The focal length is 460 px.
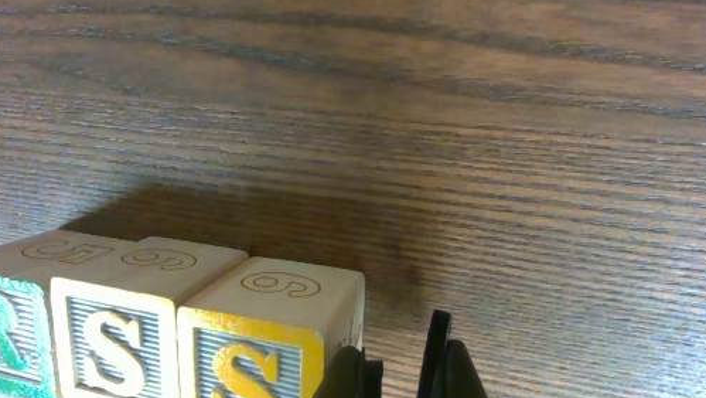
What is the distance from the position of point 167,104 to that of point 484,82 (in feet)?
0.254

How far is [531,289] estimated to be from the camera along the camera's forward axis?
0.337 ft

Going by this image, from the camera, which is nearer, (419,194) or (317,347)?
(317,347)

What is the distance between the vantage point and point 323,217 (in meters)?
0.113

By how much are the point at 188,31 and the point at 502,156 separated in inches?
3.14

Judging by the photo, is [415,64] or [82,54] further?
[82,54]

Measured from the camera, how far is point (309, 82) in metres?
0.107

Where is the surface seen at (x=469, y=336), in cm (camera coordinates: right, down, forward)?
(2.8, 3.3, 10.9)

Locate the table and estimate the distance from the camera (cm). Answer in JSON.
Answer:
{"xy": [560, 121], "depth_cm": 9.4}

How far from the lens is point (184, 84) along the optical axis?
0.115 metres

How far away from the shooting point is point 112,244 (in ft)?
0.391

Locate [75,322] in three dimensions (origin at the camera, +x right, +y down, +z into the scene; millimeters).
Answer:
(-58, 26, 98)

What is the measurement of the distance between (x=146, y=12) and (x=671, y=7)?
116mm

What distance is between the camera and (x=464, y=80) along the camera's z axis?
3.85 inches

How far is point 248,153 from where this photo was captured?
0.115 meters

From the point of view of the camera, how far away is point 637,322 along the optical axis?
9.8cm

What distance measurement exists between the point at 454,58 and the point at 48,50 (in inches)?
4.15

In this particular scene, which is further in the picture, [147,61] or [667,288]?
[147,61]
